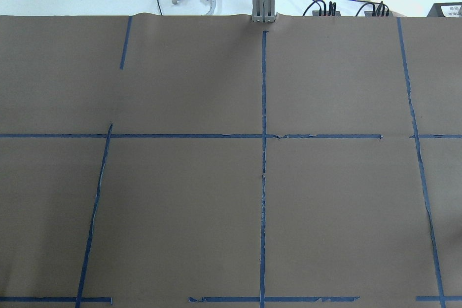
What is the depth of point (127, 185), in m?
0.85
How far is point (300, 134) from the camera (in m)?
0.90
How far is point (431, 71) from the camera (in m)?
0.97
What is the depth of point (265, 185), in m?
0.85
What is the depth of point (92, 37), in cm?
101.1
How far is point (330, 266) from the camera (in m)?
0.78
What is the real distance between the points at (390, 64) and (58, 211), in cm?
95.0
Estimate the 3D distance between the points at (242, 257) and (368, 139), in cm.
43.7
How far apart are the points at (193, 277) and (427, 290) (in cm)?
52.1
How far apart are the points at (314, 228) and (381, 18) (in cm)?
68.1
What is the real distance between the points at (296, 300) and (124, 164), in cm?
53.0
